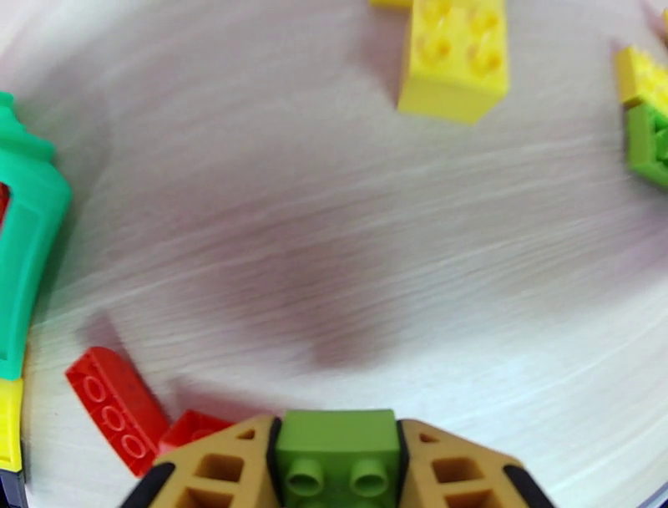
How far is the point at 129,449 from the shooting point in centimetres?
12.4

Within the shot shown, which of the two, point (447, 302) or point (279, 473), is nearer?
point (279, 473)

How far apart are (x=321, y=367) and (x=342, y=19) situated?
0.482ft

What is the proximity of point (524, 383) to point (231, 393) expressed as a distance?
13.0 centimetres

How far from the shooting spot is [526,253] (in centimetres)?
12.8

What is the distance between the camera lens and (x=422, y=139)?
0.13 m

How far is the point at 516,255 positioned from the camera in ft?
0.42

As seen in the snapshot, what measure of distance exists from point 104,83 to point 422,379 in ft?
0.69

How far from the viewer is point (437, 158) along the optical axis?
5.02 inches

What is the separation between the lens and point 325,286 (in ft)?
0.44

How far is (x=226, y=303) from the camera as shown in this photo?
0.449 feet

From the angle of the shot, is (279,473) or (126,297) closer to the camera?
(279,473)

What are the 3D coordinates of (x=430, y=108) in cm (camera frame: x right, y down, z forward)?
(3.4, -5.6, 11.7)

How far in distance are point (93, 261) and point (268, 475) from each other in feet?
0.44

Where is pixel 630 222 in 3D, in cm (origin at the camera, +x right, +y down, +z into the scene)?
(14.4, -1.8, 12.3)

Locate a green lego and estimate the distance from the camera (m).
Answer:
(336, 435), 0.080 m

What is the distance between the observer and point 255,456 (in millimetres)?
68
